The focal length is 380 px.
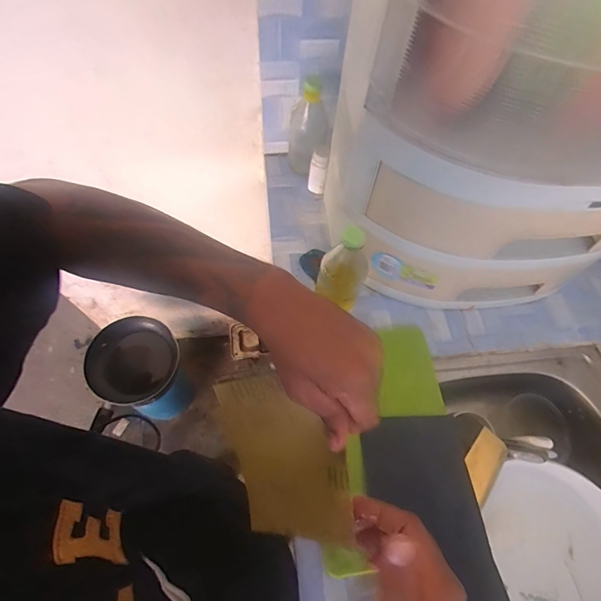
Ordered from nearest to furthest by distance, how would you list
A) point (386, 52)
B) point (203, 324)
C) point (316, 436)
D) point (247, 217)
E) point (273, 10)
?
point (316, 436), point (386, 52), point (273, 10), point (247, 217), point (203, 324)

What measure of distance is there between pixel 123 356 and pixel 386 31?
1103mm

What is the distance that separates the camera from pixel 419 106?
381 millimetres

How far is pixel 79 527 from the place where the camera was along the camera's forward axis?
224 mm

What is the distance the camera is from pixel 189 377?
145.6cm

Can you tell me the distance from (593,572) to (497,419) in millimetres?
230

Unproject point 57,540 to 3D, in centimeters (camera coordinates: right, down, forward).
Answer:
(-13.4, 13.2, 21.0)

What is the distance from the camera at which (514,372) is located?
23.41 inches

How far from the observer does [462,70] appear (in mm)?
351

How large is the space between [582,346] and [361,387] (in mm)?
530

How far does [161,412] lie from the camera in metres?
1.253

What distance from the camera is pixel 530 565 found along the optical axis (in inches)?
18.97

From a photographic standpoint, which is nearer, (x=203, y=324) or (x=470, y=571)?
(x=470, y=571)

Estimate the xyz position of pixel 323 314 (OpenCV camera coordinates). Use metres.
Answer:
(0.017, 0.010, 0.285)

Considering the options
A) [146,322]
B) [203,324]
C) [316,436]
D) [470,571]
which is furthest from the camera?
[203,324]

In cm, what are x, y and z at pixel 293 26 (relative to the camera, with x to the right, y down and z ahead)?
(-1.0, -38.9, 53.9)

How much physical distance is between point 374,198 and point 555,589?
0.538m

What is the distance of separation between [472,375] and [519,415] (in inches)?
6.19

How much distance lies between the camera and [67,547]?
0.211 meters

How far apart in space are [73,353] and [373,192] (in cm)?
156.7

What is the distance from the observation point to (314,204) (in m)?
0.699

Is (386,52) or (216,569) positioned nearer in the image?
(386,52)

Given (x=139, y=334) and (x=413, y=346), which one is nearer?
(x=413, y=346)
